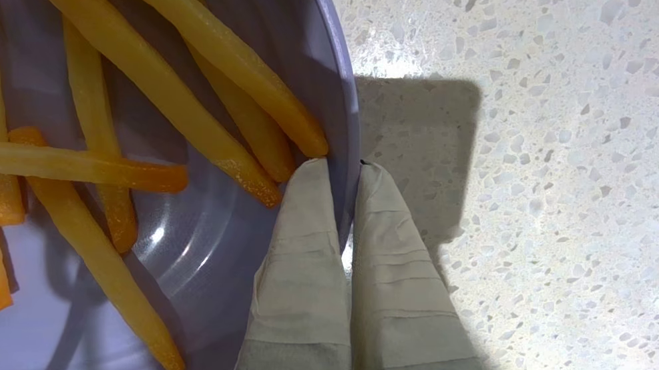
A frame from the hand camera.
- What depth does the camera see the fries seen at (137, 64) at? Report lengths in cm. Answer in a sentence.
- The fries seen at (137, 64) lies at roughly 11.8cm from the camera.
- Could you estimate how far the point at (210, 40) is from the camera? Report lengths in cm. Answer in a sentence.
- The point at (210, 40) is at a depth of 11.5cm.
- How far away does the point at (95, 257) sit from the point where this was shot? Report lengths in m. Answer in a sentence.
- From where the picture was taken, the point at (95, 257) is about 0.136m away.
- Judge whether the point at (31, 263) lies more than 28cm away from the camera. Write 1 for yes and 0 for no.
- 0
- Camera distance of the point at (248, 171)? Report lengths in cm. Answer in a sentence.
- Looking through the camera, the point at (248, 171) is about 13.0cm away.
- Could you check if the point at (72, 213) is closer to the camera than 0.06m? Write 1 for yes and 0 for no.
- 0
